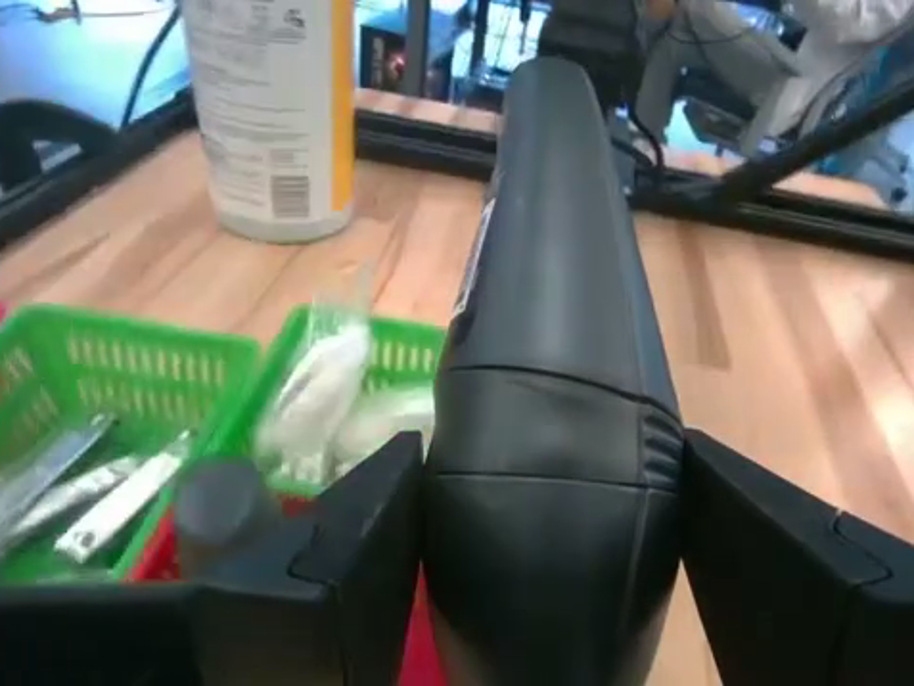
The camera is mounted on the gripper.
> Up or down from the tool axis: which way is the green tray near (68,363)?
Down
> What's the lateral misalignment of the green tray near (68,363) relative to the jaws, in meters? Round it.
Left by 0.22 meters
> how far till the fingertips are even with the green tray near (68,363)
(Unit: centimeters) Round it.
18 centimeters
